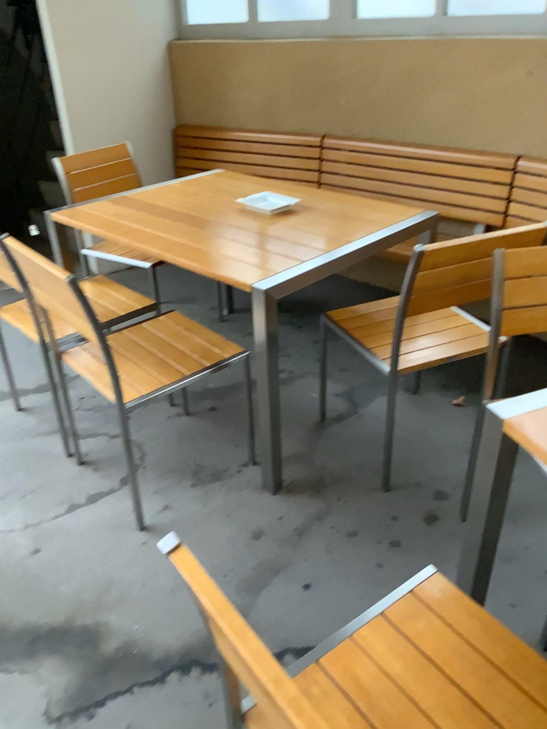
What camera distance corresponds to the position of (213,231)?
205 centimetres

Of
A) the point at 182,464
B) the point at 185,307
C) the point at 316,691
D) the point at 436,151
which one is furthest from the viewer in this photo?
the point at 185,307

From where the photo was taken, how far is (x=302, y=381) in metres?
2.61

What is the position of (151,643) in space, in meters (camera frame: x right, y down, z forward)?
(-0.30, 0.72, 1.52)

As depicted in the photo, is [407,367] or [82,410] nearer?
[407,367]

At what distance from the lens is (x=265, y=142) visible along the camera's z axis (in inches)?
138

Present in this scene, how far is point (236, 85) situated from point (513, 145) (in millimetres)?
1668

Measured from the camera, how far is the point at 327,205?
90.7 inches

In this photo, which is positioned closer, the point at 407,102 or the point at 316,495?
the point at 316,495

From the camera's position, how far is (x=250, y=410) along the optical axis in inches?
89.6

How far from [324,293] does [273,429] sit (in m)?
1.53

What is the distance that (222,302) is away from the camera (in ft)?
10.6

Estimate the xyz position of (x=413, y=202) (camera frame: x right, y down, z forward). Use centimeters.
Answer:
(69, -76, 296)

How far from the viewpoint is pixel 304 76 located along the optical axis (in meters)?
3.27

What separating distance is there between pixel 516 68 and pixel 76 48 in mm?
2178

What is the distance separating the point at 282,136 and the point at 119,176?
1.06 m

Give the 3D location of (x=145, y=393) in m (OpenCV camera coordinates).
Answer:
(-0.36, 0.10, 1.72)

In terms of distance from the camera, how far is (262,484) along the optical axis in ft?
6.59

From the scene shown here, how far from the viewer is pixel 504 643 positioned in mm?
997

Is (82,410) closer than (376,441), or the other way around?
(376,441)

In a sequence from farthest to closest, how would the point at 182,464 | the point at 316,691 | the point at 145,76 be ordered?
the point at 145,76 > the point at 182,464 > the point at 316,691

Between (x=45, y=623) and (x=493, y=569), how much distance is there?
122cm

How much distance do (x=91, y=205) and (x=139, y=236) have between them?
50cm
